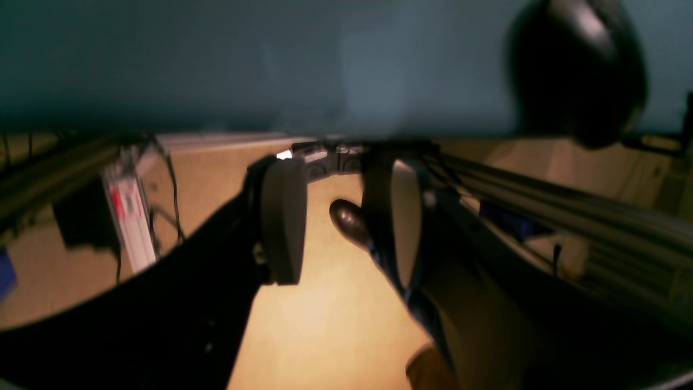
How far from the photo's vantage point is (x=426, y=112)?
0.187 metres

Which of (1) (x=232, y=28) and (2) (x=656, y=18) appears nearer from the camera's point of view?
(1) (x=232, y=28)

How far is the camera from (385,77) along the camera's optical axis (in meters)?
0.171

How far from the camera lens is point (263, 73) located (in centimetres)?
15.3

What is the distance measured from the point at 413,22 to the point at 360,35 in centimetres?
3.2

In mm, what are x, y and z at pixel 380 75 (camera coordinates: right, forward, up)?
(20, 170, 69)

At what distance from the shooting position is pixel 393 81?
0.570 ft

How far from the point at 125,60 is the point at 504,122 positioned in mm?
223

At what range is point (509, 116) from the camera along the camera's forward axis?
206mm

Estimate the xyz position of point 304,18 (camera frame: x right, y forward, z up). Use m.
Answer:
(-0.021, 0.149, 0.089)

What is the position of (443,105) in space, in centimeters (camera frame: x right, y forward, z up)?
(6.1, 18.8, 5.7)

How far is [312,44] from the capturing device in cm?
15.5

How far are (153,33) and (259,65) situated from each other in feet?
0.156

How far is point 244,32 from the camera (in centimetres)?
14.4

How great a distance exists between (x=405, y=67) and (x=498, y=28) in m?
0.065

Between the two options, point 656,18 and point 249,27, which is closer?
point 249,27

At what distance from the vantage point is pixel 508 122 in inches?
8.14

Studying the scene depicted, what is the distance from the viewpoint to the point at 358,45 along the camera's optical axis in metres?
0.161

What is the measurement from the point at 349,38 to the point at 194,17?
75 mm

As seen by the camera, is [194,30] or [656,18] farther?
[656,18]

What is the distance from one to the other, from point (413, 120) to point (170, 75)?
0.443 feet
